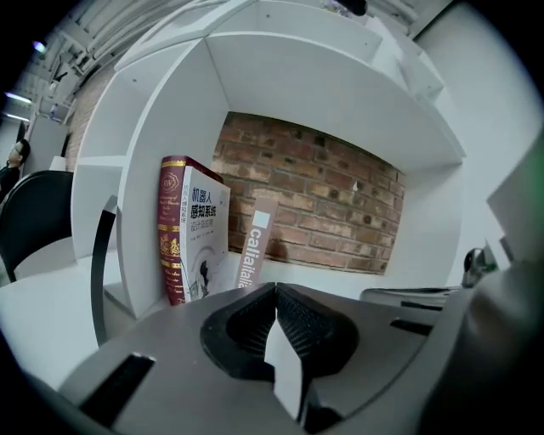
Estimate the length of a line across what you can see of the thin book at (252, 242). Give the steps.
True span: about 2.9 cm
Edges: (245, 241), (266, 246)
Span in pixels = sqrt((266 - 245)^2 + (246 - 241)^2) = 22 px
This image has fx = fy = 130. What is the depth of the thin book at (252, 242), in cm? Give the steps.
Depth = focal length * true span / span in pixels = 130 * 2.9 / 22 = 17.1 cm
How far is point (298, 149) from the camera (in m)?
0.411
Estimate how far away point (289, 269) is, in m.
0.371
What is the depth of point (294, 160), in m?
0.414
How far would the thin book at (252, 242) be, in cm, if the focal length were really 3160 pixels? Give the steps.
Depth = focal length * true span / span in pixels = 3160 * 2.9 / 22 = 416.5 cm
